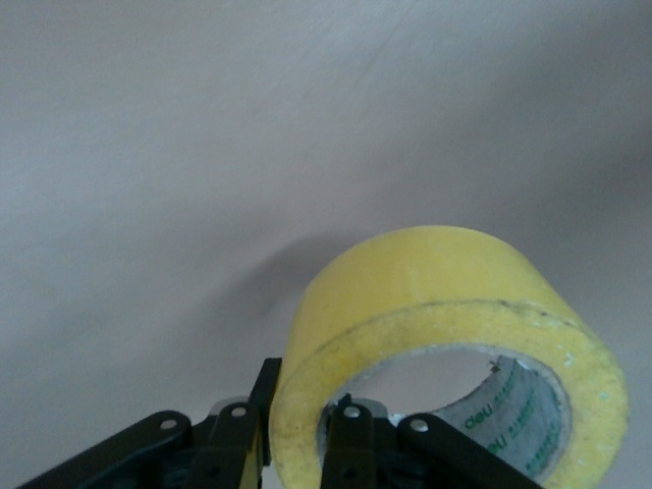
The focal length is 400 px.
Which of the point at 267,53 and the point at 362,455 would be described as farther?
the point at 267,53

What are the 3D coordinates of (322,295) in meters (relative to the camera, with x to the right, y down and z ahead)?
(-0.002, 0.016, 0.131)

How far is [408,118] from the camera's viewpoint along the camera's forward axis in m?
0.216

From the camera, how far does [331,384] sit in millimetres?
115

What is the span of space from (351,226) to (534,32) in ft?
0.487

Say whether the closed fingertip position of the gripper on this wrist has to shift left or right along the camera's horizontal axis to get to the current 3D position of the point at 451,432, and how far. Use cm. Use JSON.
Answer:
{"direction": "right", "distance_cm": 4.4}

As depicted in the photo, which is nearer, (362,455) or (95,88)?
(362,455)

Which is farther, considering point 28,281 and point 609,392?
point 28,281

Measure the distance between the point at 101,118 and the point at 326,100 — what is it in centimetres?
11.4

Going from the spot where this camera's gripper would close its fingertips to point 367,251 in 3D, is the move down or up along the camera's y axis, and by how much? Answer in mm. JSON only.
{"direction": "up", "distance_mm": 61}

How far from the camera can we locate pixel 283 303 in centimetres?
23.9

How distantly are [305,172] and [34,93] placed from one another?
13.5 cm

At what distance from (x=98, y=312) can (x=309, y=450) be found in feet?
0.526

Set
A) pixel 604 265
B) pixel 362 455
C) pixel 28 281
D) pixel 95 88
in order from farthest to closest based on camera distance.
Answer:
1. pixel 604 265
2. pixel 28 281
3. pixel 95 88
4. pixel 362 455

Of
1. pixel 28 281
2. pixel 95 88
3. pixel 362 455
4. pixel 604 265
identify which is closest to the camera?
pixel 362 455

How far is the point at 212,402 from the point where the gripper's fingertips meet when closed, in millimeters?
113

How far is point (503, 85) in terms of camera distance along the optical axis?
8.73 inches

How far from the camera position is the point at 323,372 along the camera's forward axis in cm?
11.4

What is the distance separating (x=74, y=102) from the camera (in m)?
0.191

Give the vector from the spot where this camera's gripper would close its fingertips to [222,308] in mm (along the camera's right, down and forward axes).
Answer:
(-53, -27, 69)

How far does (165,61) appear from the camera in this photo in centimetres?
19.2

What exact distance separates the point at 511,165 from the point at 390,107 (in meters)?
0.084

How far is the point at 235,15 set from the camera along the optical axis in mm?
192

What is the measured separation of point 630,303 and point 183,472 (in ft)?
1.041

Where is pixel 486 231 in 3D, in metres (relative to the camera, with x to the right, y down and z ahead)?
(0.098, -0.011, 0.246)

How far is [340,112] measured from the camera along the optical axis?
211mm

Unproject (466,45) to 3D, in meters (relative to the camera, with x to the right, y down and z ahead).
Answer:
(0.074, -0.110, 0.212)
